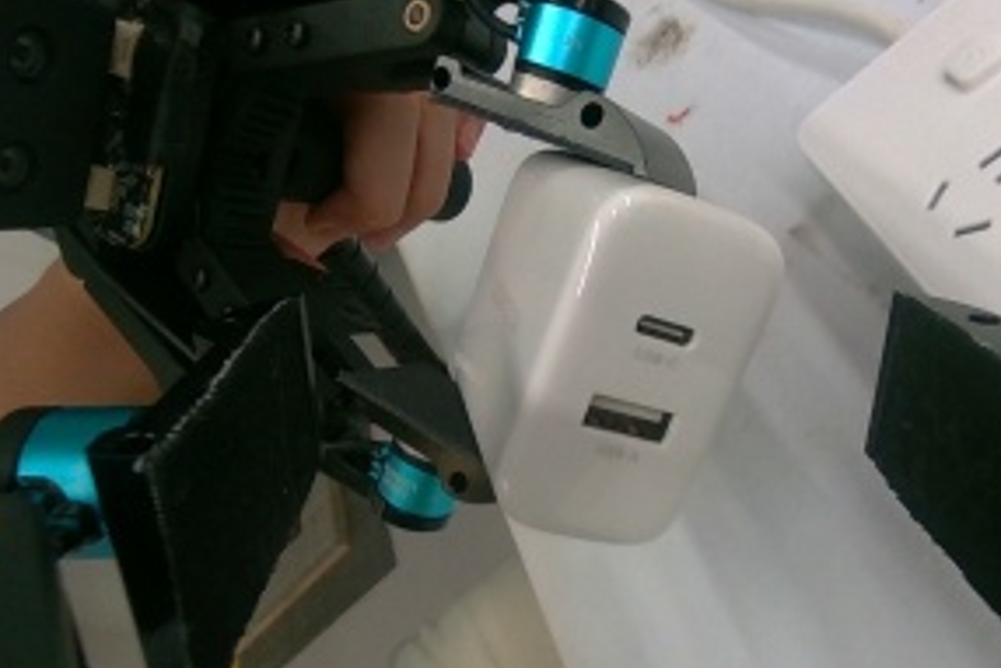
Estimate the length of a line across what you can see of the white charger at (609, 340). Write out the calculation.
True size ≈ 4.9 cm
Opposite edges: (546, 531), (661, 186)
Apparent size = √((661 - 546)² + (531 - 186)²) = 364 px
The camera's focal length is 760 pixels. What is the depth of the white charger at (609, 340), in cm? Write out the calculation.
Depth = focal length · true size / apparent size = 760 · 4.9 / 364 = 10.2 cm
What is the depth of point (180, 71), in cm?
14.1
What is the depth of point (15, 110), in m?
0.13
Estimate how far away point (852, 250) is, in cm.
22.7
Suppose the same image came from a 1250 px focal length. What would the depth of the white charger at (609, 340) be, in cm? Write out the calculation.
Depth = focal length · true size / apparent size = 1250 · 4.9 / 364 = 16.8 cm
